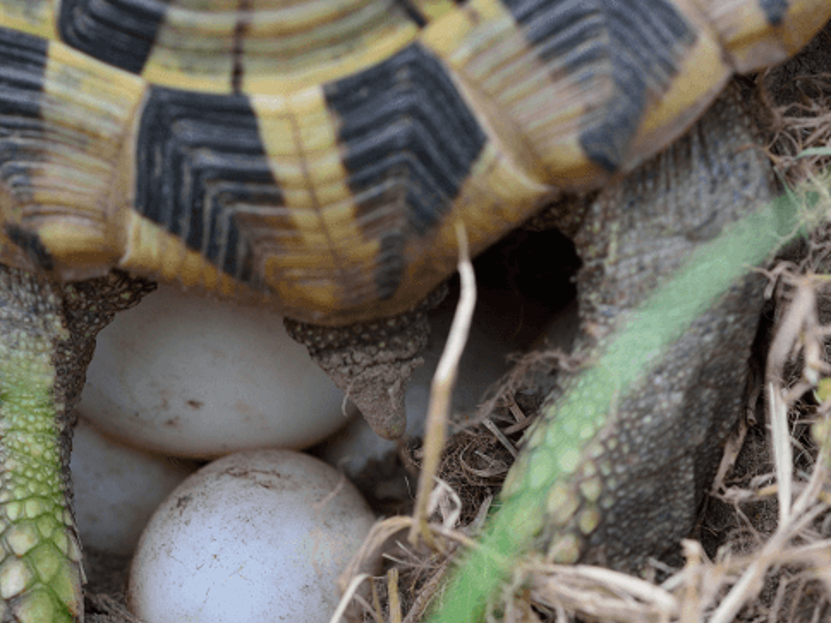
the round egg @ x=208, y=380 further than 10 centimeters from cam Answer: Yes
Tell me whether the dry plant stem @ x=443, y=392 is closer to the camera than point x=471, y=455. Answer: Yes
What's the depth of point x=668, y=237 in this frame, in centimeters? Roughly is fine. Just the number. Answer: 17
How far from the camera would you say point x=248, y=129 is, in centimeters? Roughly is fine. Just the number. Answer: 16
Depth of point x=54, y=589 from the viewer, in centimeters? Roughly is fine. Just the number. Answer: 18
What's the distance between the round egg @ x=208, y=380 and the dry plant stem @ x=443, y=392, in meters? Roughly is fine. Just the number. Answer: 0.06
